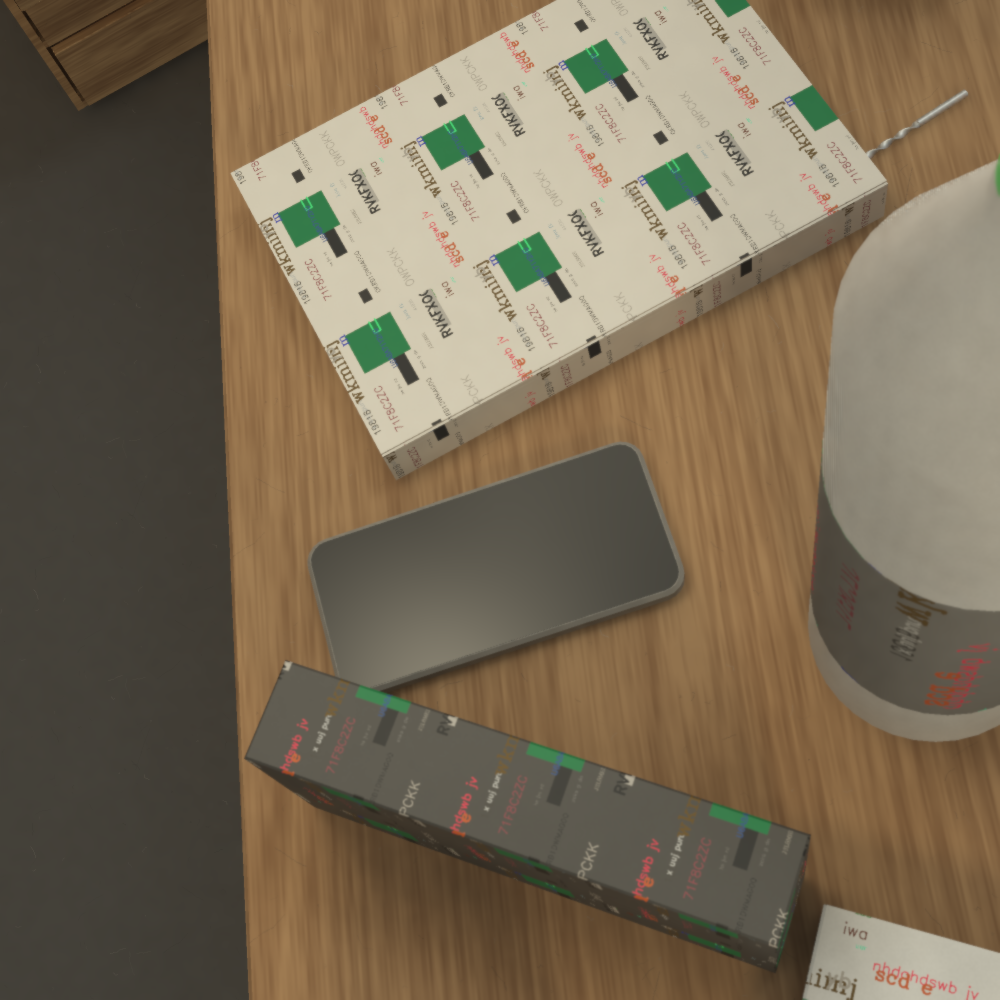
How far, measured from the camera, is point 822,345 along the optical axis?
2.022 feet

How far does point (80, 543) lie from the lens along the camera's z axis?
4.888 ft

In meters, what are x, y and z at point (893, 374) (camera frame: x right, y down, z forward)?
(0.088, -0.028, 0.340)

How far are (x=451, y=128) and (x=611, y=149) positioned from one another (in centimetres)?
7.1

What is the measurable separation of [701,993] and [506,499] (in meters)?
0.20

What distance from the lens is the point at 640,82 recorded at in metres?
0.65

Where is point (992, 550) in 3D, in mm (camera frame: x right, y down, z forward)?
(119, 12, 367)

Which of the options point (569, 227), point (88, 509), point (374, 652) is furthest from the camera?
point (88, 509)

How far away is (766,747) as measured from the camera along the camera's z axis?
0.56m

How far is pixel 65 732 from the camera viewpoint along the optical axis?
141.8 centimetres

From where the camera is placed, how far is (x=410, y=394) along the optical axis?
0.61m

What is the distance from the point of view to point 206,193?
162.4cm

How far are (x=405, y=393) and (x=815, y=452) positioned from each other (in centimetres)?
16.5

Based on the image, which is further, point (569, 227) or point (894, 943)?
point (569, 227)

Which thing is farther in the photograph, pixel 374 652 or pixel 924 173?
pixel 924 173

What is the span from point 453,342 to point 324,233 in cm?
8.0

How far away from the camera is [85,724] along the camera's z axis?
4.650 feet

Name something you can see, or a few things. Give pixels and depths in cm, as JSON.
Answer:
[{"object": "phone", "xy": [495, 569], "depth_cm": 59.4}, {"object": "box", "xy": [535, 814], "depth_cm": 47.6}]
